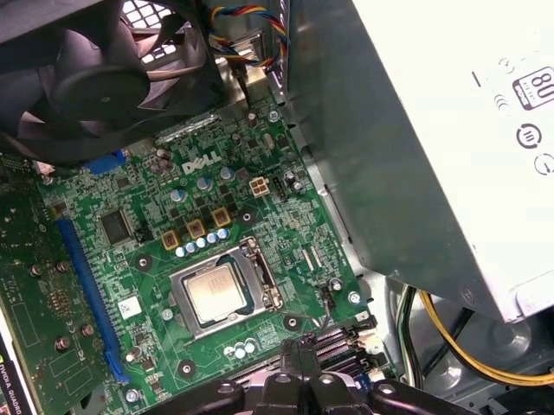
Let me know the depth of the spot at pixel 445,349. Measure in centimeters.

22.9 centimeters.

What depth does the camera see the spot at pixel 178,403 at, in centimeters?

9.0 centimeters.

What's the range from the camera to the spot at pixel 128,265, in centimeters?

22.8 centimeters.

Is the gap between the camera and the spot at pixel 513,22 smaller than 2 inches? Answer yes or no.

No.

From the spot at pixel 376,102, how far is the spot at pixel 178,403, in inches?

4.0 inches.

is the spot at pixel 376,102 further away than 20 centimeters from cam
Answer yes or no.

No.

